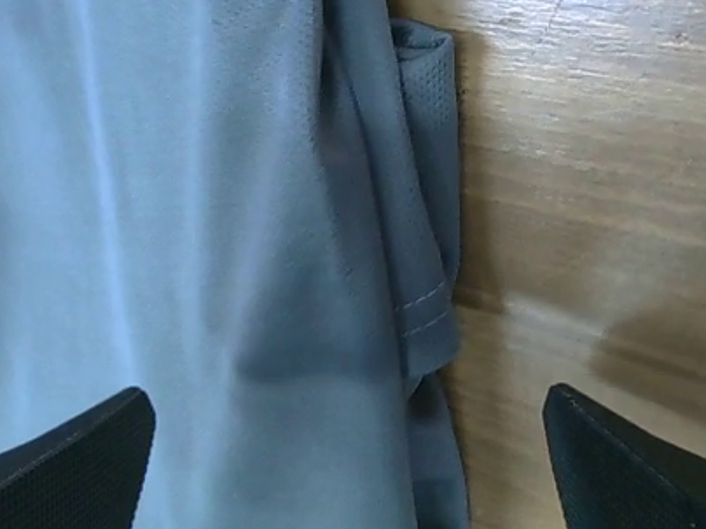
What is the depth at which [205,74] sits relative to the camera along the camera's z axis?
14.6 centimetres

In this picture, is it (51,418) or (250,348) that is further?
(51,418)

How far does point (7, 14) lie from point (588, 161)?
6.86 inches

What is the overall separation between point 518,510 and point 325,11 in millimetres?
134

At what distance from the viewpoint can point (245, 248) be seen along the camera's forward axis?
0.152 m

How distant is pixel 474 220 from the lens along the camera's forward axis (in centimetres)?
16.0

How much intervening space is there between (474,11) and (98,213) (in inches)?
4.81

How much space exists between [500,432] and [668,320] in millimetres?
55

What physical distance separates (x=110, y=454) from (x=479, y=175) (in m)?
0.097

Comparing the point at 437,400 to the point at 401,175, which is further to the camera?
the point at 437,400

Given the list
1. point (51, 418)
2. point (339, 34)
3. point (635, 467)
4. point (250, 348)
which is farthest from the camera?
point (51, 418)

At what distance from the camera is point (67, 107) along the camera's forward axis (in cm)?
20.1

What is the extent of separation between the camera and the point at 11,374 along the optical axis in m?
0.262

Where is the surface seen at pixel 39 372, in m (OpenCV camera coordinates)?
(-0.114, 0.040, 0.250)

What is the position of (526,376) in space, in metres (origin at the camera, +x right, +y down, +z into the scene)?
(0.043, 0.027, 0.166)

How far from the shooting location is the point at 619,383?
0.498ft

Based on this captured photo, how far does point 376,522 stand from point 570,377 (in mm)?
58

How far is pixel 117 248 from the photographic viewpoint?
19.3cm

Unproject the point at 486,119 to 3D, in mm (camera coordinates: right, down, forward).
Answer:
(29, -31, 151)

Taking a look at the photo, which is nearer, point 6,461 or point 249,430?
point 6,461

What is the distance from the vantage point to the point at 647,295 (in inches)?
5.57

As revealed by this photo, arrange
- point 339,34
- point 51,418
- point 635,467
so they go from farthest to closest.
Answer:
point 51,418 → point 339,34 → point 635,467

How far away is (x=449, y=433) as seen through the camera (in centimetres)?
17.7
